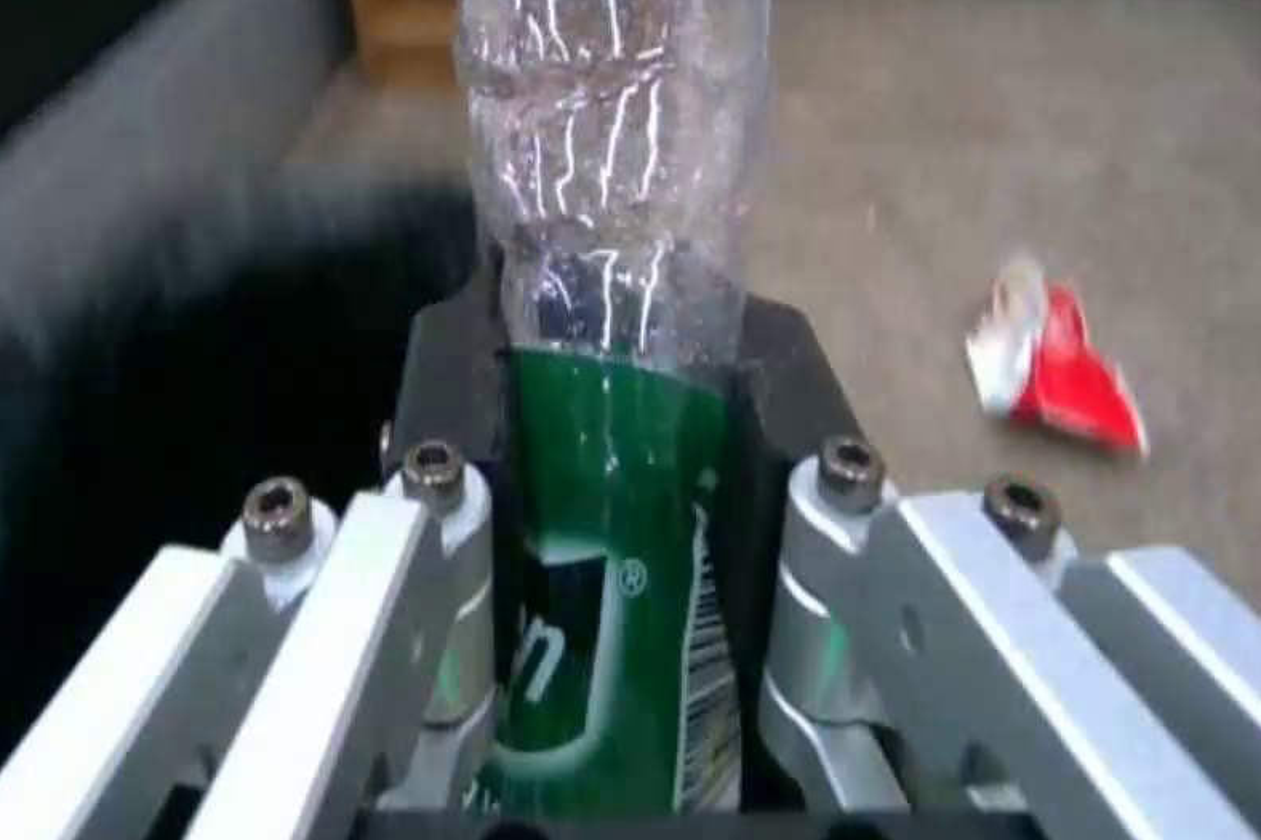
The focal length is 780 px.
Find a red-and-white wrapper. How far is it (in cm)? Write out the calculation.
Pixel: (1037, 370)
Edge pixels: (985, 409), (1094, 348)
Size in the image = sqrt((1094 - 985)**2 + (409 - 348)**2) = 125 px
Actual size ~ 9.1 cm
Distance from the camera = focal length * actual size / size in the image = 780 * 9.1 / 125 = 56.8 cm
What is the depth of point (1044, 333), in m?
0.604
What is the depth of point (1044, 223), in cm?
75.2
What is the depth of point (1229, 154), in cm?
79.3
